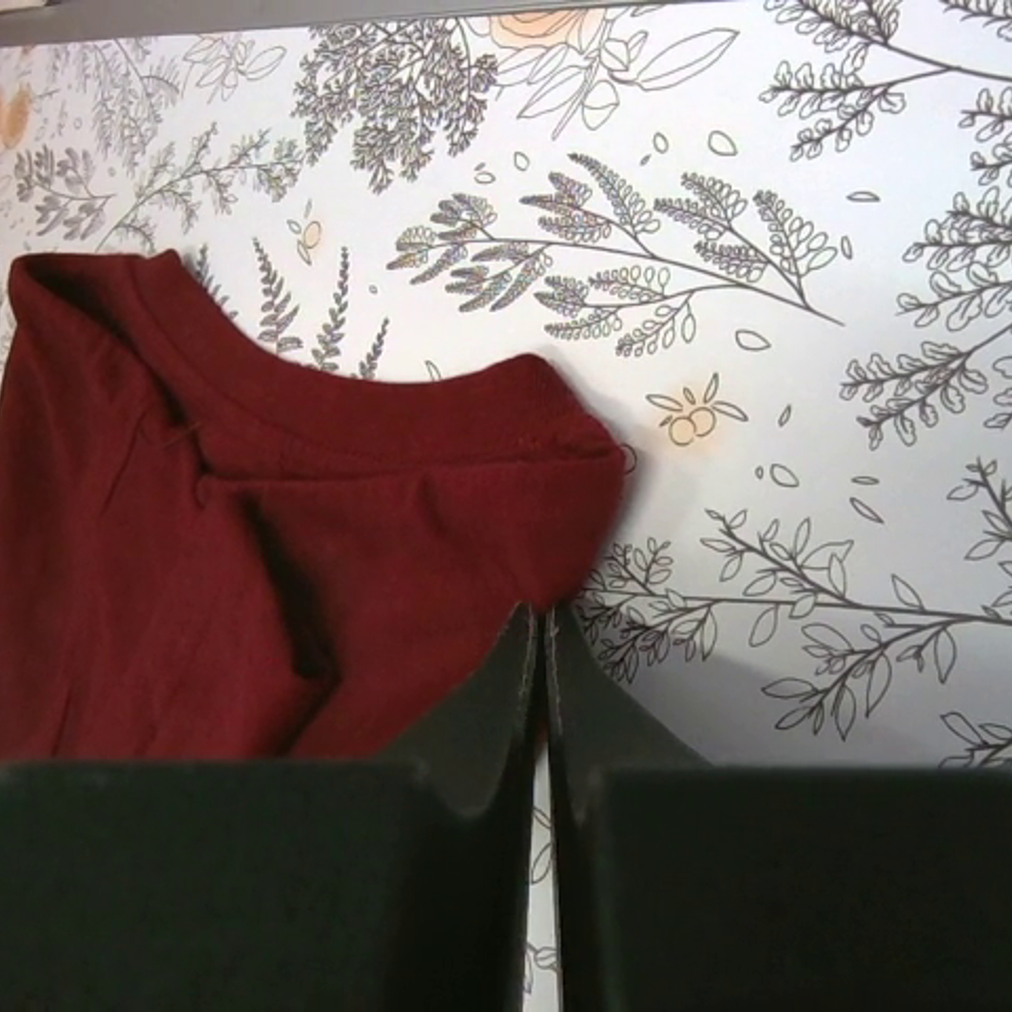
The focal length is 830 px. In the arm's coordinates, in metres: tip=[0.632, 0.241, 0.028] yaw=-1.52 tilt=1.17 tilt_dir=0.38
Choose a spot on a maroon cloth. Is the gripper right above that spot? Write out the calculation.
Maroon cloth: pixel (243, 553)
Where the gripper would land: (563, 623)
Error right in the image ~ -0.086 m
Error up in the image ~ 0.018 m
Image right, in the arm's axes = (cos(yaw), sin(yaw)) = (cos(-1.52), sin(-1.52)) = (0.051, -0.999)
Image up, in the arm's axes = (-sin(yaw), cos(yaw)) = (0.999, 0.051)
Move = error right * image right + error up * image up = -0.086 * (0.051, -0.999) + 0.018 * (0.999, 0.051) = (0.014, 0.087) m
Target = tip + move = (0.632, 0.241) + (0.014, 0.087) = (0.646, 0.328) m
Distance to move = sqrt(0.014**2 + 0.087**2) = 0.088 m
Lined up (within 0.02 m)? 0.088 >= 0.02, so no
